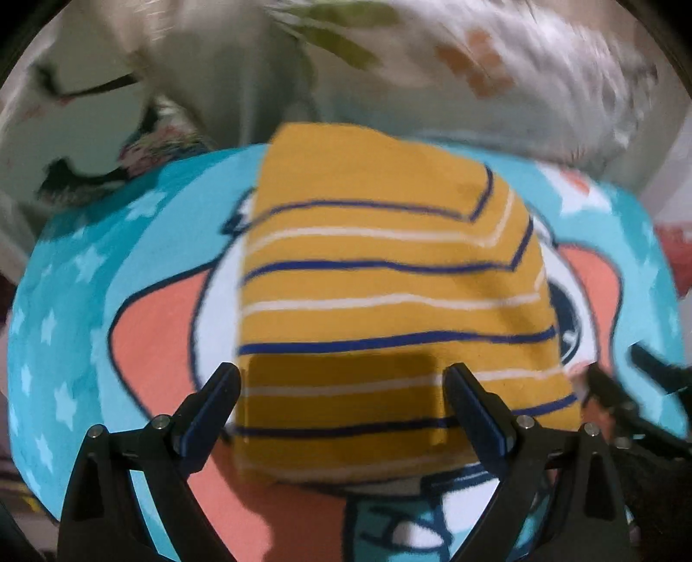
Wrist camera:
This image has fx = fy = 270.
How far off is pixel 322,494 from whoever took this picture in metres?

The depth is 0.122 m.

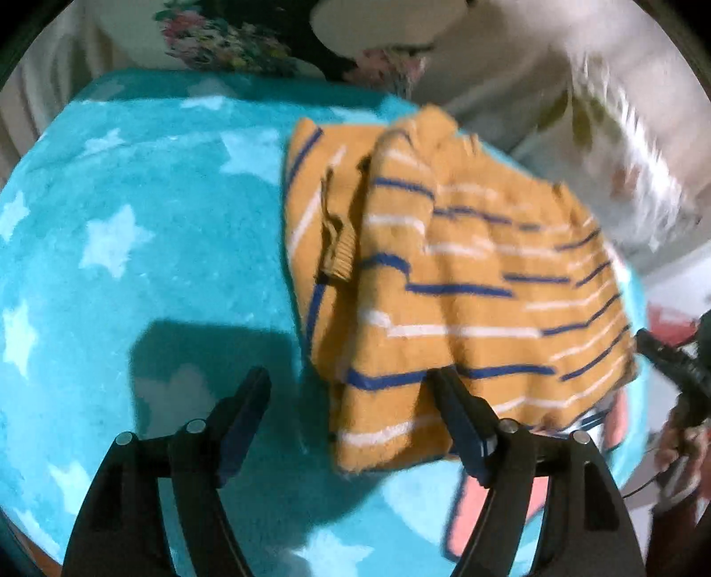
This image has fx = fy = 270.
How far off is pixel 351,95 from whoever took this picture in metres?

The depth is 0.214 m.

